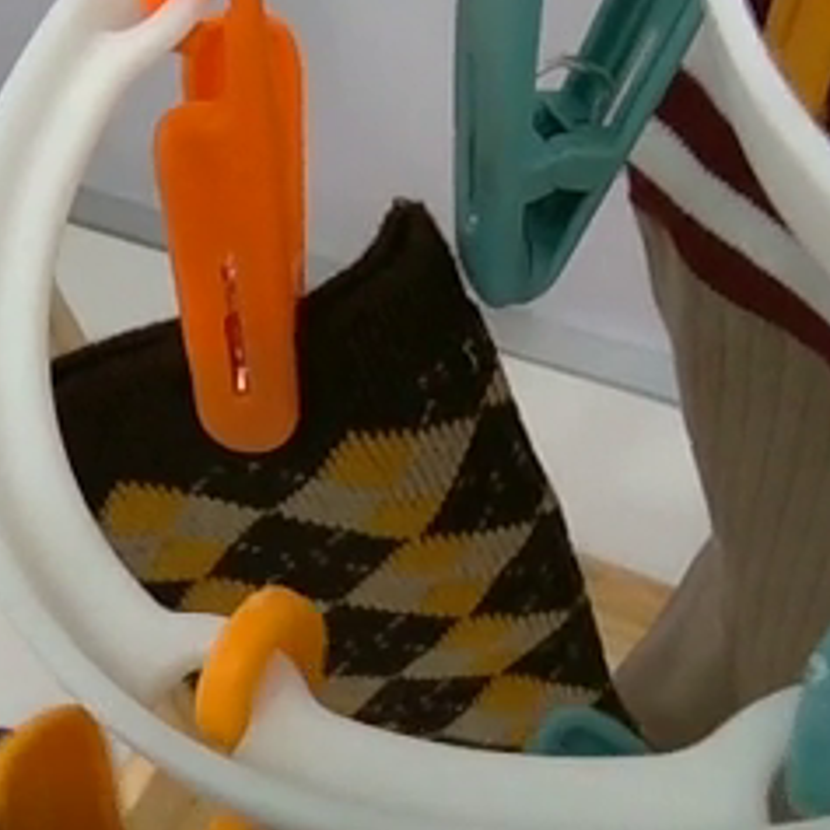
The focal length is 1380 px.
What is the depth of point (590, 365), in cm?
65.8
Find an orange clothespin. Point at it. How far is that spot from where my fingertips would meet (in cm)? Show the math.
Where the fingertips would meet: pixel (189, 755), depth ≈ 14.9 cm
Orange clothespin: pixel (229, 145), depth ≈ 14.4 cm
Ahead = object depth - fingertip depth = 14.4 - 14.9 = -0.5 cm
Right of the fingertips ≈ 0.4 cm
Down from the fingertips ≈ -6.4 cm
Straight-line distance = √(ahead² + right² + down²) = √((-0.5)² + 0.4² + (-6.4)²) = 6.4 cm
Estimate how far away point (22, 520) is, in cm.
11.2
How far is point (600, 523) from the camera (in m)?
0.61
